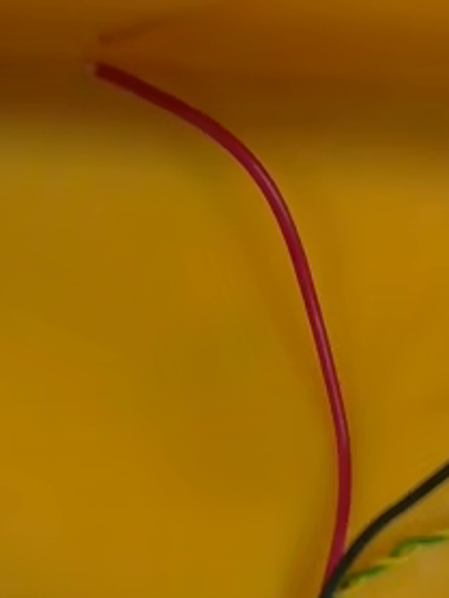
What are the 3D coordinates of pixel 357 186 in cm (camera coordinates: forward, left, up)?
(11.8, -1.8, 1.5)

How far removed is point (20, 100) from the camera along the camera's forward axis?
11.5 centimetres

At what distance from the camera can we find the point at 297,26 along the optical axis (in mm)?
112

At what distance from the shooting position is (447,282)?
121mm

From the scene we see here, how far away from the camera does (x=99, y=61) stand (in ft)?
0.375

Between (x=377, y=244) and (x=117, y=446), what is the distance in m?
0.048

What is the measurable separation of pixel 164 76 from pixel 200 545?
0.228 feet

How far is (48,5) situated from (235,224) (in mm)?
37

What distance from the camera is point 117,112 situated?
11.6 centimetres

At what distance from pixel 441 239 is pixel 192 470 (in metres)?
0.050

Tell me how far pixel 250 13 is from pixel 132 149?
0.023m

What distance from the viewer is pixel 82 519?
0.130m

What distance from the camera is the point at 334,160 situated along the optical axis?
0.117 metres

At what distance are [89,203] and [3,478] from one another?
4.4cm

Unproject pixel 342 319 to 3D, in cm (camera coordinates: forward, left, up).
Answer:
(12.2, -1.7, -0.3)

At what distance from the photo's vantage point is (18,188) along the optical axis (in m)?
0.118

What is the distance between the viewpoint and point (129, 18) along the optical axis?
0.112m

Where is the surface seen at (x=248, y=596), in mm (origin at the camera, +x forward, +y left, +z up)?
(133, -4, -48)
